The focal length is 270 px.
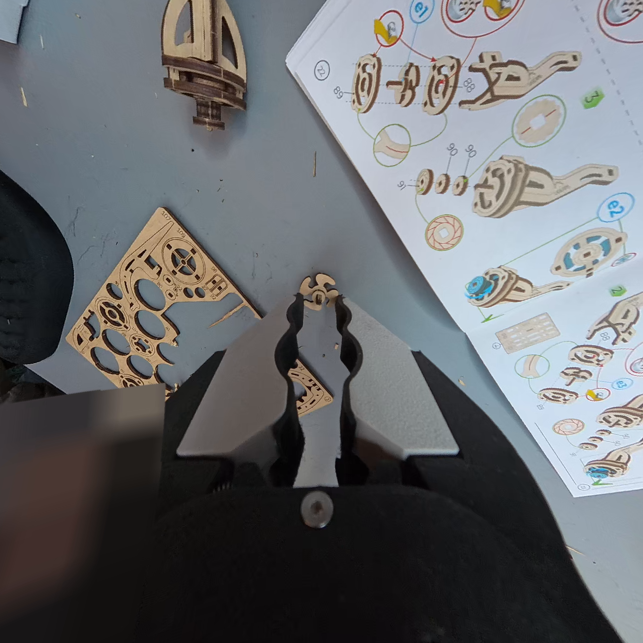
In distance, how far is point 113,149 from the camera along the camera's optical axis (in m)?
0.149

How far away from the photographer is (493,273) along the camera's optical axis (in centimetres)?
11.8

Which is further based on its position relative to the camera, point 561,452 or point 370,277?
point 561,452

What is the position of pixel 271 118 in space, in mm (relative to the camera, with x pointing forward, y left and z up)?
(124, 23, 93)

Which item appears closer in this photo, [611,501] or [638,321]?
[638,321]

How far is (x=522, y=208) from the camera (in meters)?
0.104

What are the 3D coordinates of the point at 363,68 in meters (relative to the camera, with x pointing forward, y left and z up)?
(0.105, -0.016, 0.098)

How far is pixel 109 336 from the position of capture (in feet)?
0.745

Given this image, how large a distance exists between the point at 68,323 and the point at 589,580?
489 mm

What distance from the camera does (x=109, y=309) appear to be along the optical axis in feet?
0.675

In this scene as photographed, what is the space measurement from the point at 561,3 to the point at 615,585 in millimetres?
377

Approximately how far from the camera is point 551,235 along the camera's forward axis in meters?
0.106

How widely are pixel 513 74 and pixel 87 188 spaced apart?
221 mm

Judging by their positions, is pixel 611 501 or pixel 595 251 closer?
pixel 595 251

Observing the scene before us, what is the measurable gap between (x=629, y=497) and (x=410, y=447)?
0.739ft

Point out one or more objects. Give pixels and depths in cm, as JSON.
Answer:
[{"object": "booklet", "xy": [487, 208], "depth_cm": 10.8}, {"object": "sheet", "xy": [139, 313], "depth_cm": 20.5}, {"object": "small wooden propeller", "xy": [317, 290], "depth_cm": 15.5}, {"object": "little wooden tower", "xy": [203, 62], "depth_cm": 9.7}, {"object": "table", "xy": [104, 156], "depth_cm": 15.3}]

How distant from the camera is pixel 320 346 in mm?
179

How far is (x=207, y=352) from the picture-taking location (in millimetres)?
208
